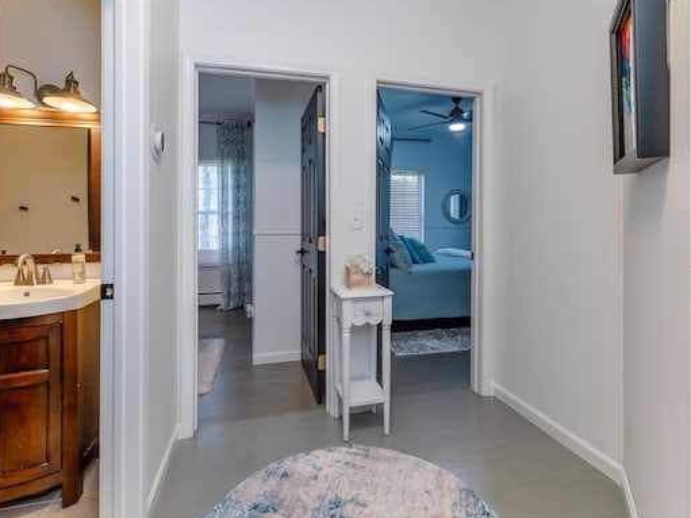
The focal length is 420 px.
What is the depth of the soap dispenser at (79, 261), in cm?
210.7
